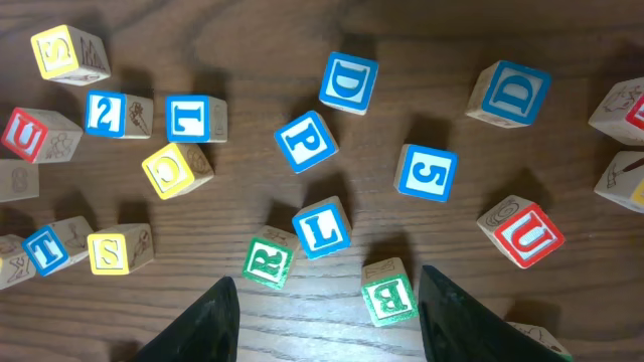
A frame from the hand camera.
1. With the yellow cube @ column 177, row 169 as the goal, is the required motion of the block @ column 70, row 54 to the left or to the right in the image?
Right
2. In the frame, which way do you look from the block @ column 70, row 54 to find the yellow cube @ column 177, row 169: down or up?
Down
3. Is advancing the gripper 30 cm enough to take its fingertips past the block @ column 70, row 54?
Yes
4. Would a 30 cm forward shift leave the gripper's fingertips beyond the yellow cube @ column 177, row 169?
Yes
